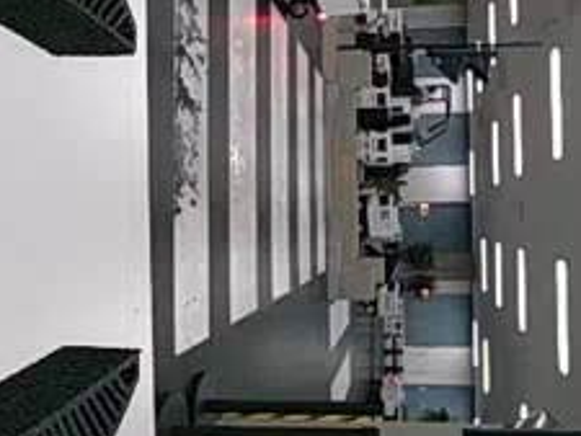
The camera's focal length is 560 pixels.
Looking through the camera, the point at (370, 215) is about 9.07 m away.
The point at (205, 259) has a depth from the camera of 2.87 m.
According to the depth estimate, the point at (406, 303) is 11.50 m from the camera.
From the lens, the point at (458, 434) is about 2.75 m away.
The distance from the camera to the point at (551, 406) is 6.47 m.
